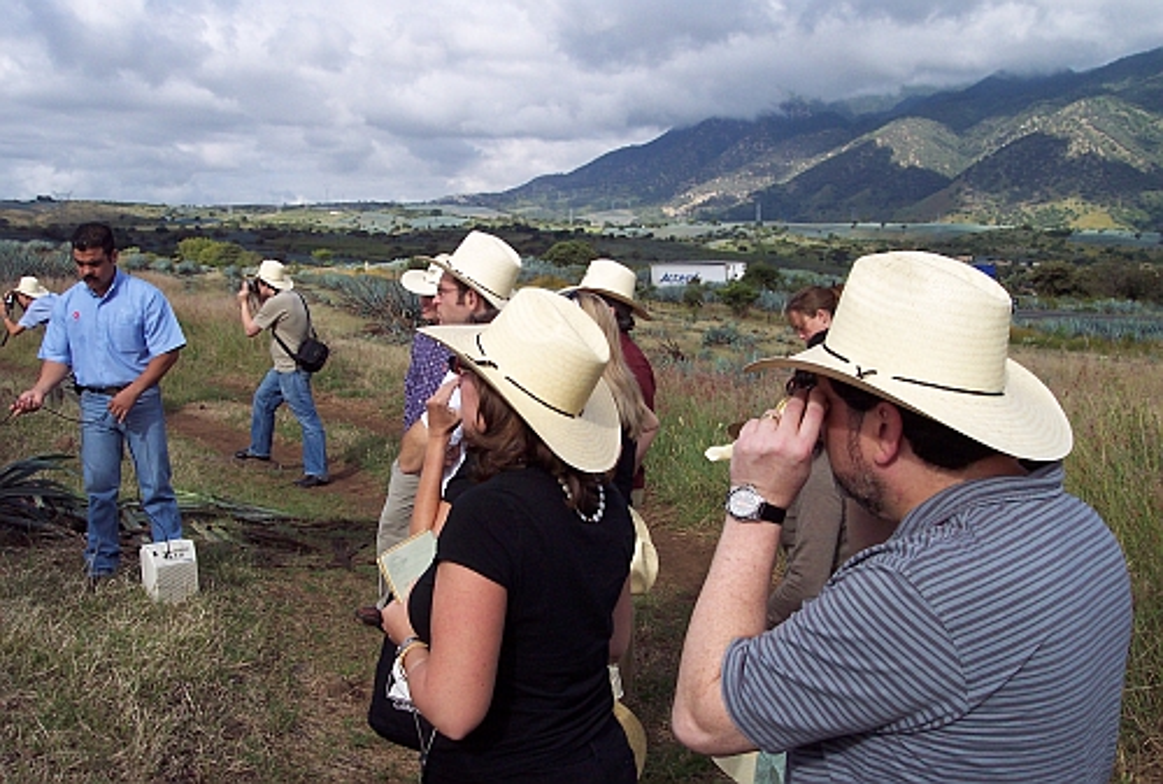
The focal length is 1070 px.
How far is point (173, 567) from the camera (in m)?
5.309
